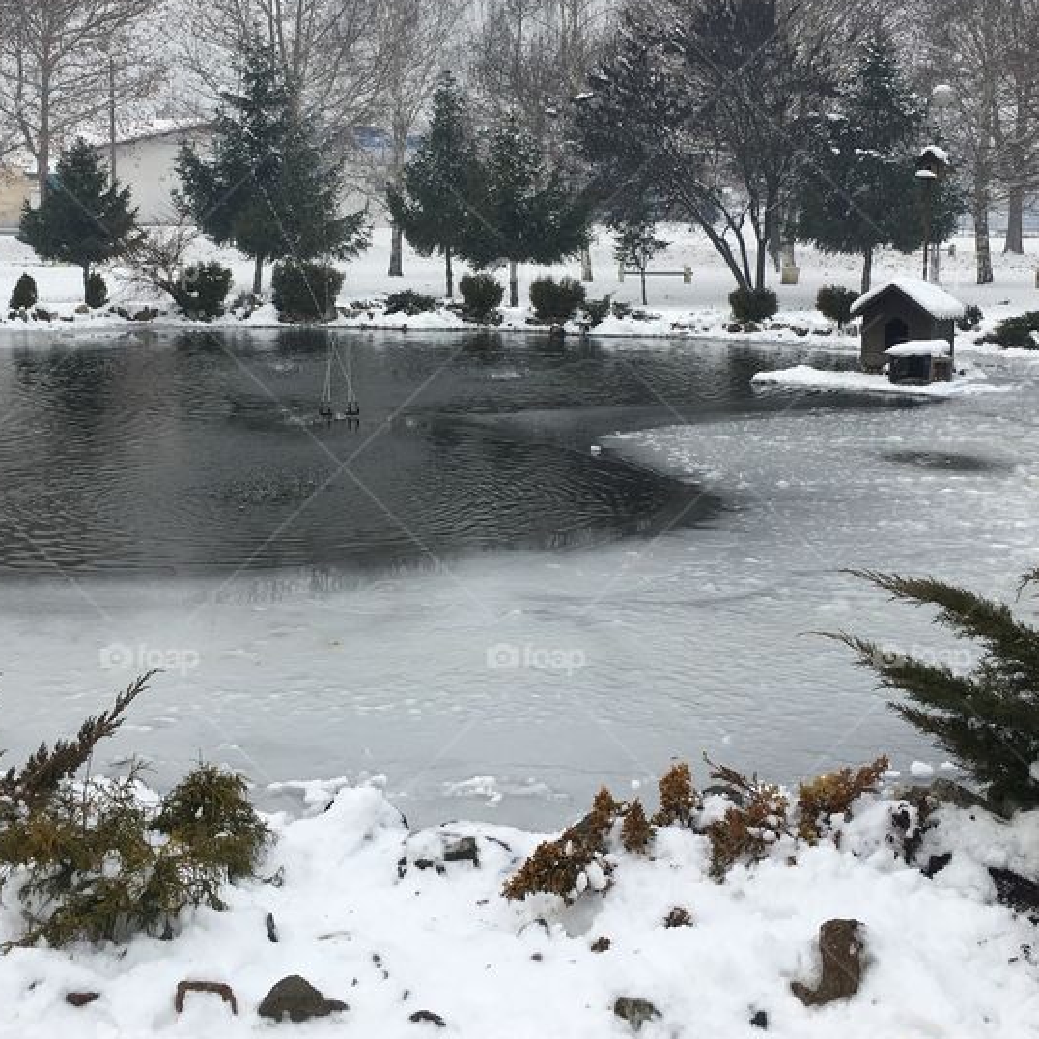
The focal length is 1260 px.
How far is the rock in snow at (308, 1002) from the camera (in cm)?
393.2
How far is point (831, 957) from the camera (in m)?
4.059
